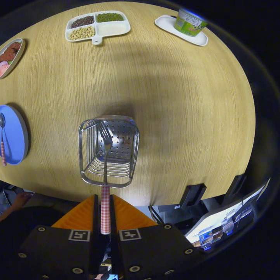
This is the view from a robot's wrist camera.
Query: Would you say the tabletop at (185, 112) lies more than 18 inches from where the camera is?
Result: No
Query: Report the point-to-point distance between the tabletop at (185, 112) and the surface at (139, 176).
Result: Close to 7.3 inches.
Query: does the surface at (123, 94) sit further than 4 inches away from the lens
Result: Yes
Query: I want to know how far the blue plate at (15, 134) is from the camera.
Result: Roughly 9.2 inches from the viewpoint.
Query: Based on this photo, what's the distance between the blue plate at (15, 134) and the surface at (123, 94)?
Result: 12.9 inches
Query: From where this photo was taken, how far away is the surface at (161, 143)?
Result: Approximately 10.3 inches.
